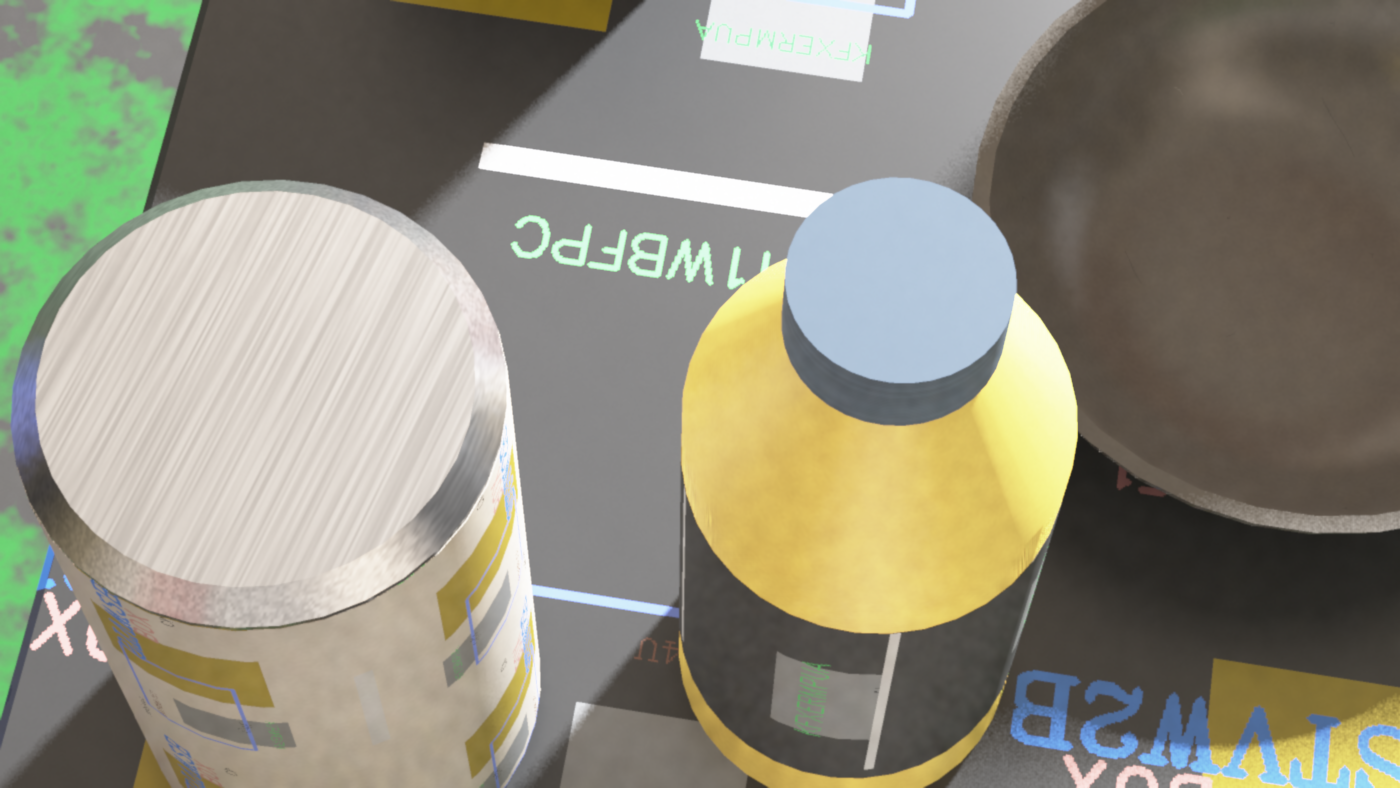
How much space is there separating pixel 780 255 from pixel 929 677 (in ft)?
0.393

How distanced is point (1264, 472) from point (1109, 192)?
0.200 ft

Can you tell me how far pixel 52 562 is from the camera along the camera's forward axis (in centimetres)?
50.9

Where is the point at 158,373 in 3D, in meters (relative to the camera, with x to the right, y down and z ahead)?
(-0.072, -0.003, 0.389)

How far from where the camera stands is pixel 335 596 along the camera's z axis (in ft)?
1.242

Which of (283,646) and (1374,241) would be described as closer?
(283,646)

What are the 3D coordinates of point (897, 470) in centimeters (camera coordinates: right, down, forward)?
(2.6, 1.0, 39.3)

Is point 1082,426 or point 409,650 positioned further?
point 1082,426

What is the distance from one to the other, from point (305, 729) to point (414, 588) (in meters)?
0.040

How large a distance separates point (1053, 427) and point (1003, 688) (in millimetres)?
98

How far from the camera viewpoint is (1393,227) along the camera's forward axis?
535 millimetres

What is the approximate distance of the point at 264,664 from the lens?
1.281 ft

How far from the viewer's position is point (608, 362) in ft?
1.726

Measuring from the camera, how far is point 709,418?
1.346 feet

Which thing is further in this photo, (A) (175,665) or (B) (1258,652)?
(B) (1258,652)

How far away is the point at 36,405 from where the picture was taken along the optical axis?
0.387 meters

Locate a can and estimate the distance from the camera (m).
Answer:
(288, 492), 0.382 m

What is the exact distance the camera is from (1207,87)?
21.34 inches
